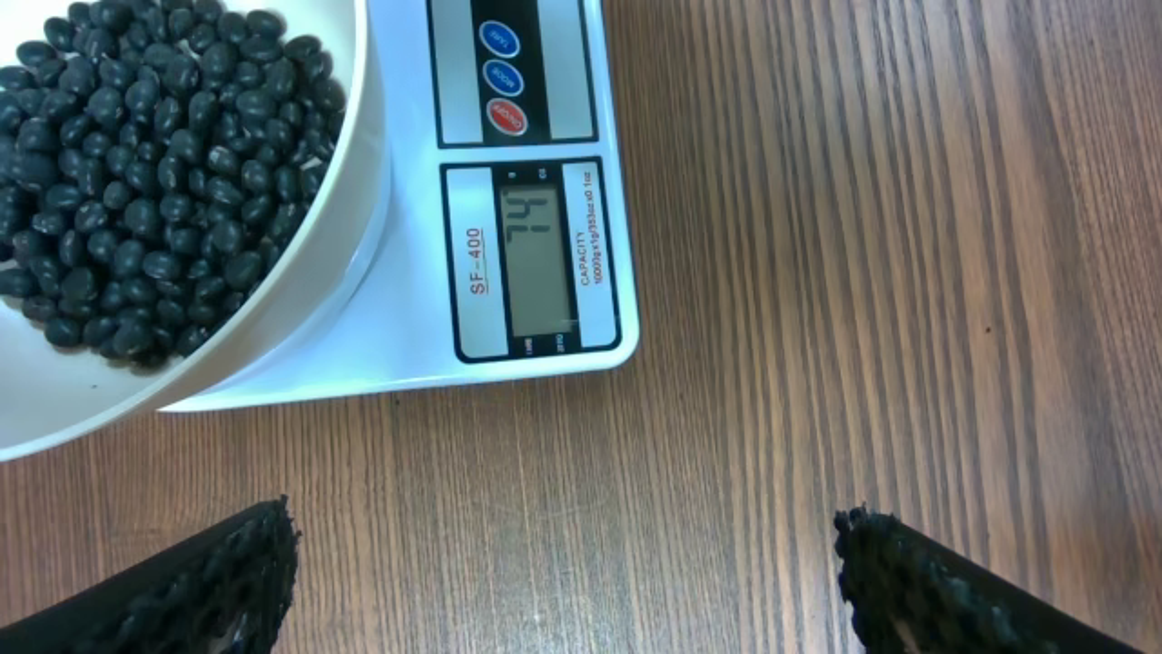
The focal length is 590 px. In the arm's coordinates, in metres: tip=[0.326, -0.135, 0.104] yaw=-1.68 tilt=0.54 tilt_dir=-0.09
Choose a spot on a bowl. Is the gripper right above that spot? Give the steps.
Bowl: at (66, 393)
Spot straight below the gripper: (585, 447)
Gap right in the image ≈ -0.141 m
Gap up in the image ≈ 0.021 m
Image right, in the arm's axes = (cos(yaw), sin(yaw)) = (cos(-1.68), sin(-1.68)) = (-0.109, -0.994)
Image up, in the arm's axes = (-sin(yaw), cos(yaw)) = (0.994, -0.109)
Move = gap right × image right + gap up × image up = -0.141 × (-0.109, -0.994) + 0.021 × (0.994, -0.109) = (0.036, 0.138) m
New position = tip + move = (0.326, -0.135) + (0.036, 0.138) = (0.362, 0.003) m
Length of the move = √(0.036² + 0.138²) = 0.143 m
Lined up (within 0.02 m)? 0.143 ≥ 0.02, so no
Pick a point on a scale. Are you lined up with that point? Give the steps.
Scale: at (485, 297)
Spot straight below the gripper: (585, 447)
Gap right in the image ≈ -0.034 m
Gap up in the image ≈ 0.053 m
Image right, in the arm's axes = (cos(yaw), sin(yaw)) = (cos(-1.68), sin(-1.68)) = (-0.109, -0.994)
Image up, in the arm's axes = (-sin(yaw), cos(yaw)) = (0.994, -0.109)
Move = gap right × image right + gap up × image up = -0.034 × (-0.109, -0.994) + 0.053 × (0.994, -0.109) = (0.056, 0.028) m
New position = tip + move = (0.326, -0.135) + (0.056, 0.028) = (0.382, -0.107) m
Length of the move = √(0.056² + 0.028²) = 0.063 m
Lined up (within 0.02 m)? 0.063 ≥ 0.02, so no
